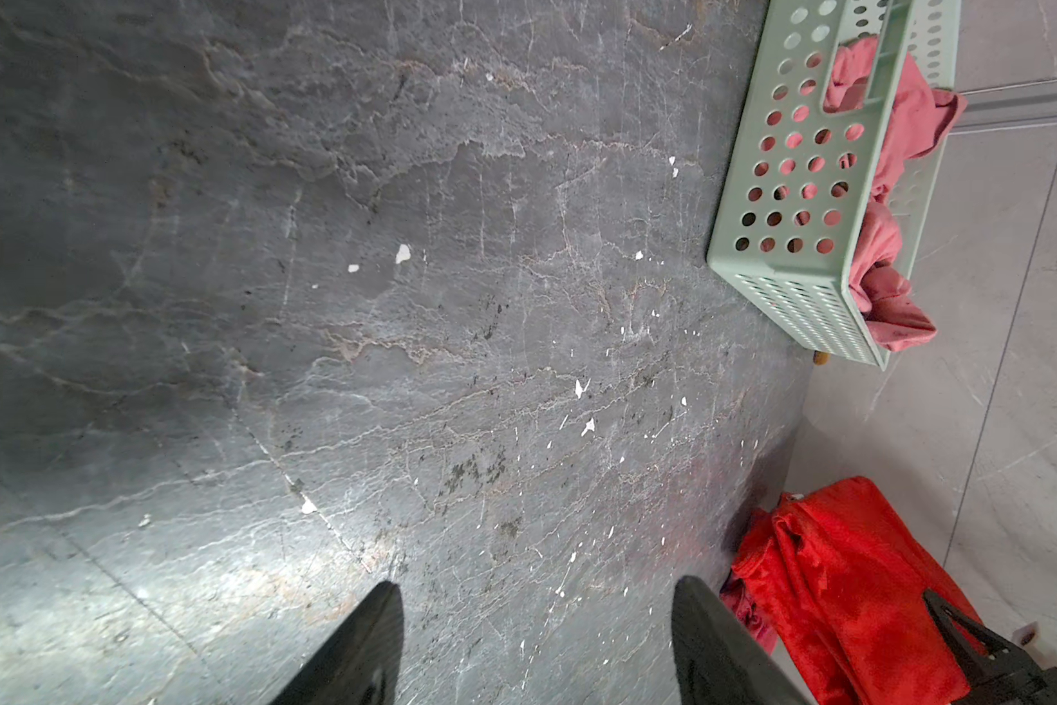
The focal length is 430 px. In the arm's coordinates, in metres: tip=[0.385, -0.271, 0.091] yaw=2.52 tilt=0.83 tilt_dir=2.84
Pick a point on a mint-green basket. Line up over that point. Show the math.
Mint-green basket: pixel (782, 241)
Where the gripper would land: (371, 488)
Error right in the picture ≈ 0.230 m
Error up in the picture ≈ 0.080 m
Picture right, in the arm's axes = (cos(yaw), sin(yaw)) = (cos(2.52), sin(2.52)) = (-0.813, 0.582)
Picture up, in the arm's axes = (-sin(yaw), cos(yaw)) = (-0.582, -0.813)
Move = error right × picture right + error up × picture up = 0.230 × (-0.813, 0.582) + 0.080 × (-0.582, -0.813) = (-0.234, 0.069) m
Target = tip + move = (0.385, -0.271) + (-0.234, 0.069) = (0.151, -0.202) m
Length of the move = √((-0.234)² + 0.069²) = 0.244 m
Lined up before moving (within 0.02 m)? 0.244 ≥ 0.02, so no
